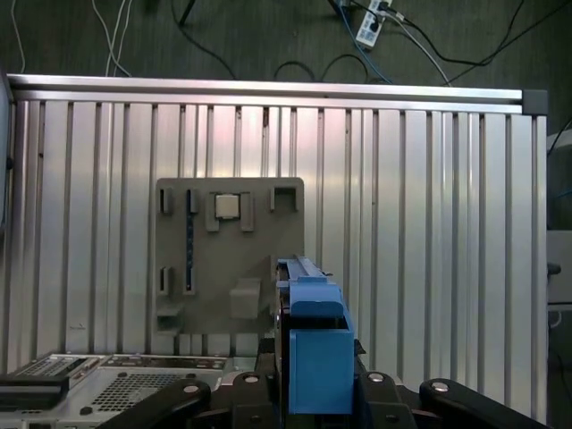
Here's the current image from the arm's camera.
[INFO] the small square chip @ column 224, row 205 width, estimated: 3.2 cm.
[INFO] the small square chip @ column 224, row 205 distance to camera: 48.9 cm.
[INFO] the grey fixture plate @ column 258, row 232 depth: 49.8 cm.
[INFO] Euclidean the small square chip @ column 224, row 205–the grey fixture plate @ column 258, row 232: 6.1 cm.
